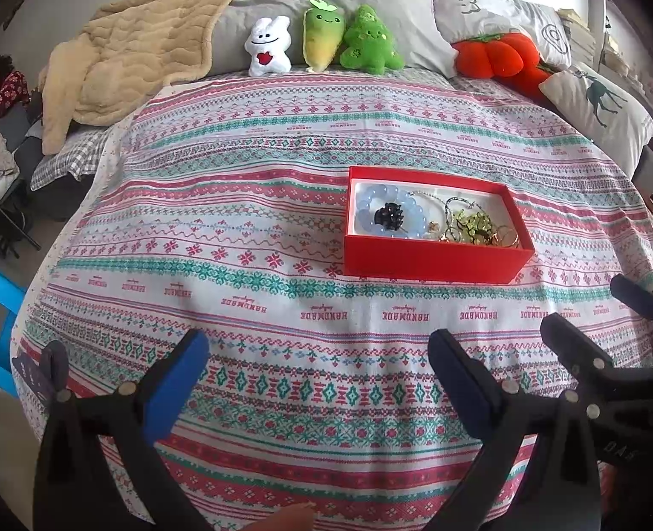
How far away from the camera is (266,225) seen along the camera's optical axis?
0.255m

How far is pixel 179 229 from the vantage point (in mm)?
249

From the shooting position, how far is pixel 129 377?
174mm

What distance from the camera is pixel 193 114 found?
40.9 centimetres

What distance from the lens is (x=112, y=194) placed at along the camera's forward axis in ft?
1.077

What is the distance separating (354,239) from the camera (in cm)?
19.6

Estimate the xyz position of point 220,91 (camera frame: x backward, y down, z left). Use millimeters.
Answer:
(-412, -348, 210)

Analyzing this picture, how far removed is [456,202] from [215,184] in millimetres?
279

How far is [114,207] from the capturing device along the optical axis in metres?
0.296

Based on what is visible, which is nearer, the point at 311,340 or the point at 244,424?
the point at 244,424

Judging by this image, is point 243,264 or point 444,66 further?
point 444,66

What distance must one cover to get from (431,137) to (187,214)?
36.1cm

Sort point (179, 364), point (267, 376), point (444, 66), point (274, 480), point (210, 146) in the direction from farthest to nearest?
point (444, 66), point (210, 146), point (267, 376), point (274, 480), point (179, 364)

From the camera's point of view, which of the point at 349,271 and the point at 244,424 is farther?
the point at 349,271

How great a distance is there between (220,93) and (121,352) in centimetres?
48.5

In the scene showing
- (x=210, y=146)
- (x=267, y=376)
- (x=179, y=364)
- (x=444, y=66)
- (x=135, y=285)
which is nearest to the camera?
(x=179, y=364)

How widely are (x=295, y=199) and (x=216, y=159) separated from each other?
5.78 inches

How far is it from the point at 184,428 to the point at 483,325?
264 millimetres

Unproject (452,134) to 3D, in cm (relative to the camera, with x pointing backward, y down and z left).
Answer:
(-35.8, -21.4, -21.0)

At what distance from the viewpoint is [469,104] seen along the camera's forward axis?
0.375 meters

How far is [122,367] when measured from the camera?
17.8 cm

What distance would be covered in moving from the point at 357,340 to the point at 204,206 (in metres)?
0.224

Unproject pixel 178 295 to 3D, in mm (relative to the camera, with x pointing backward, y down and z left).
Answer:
(-218, 29, 138)
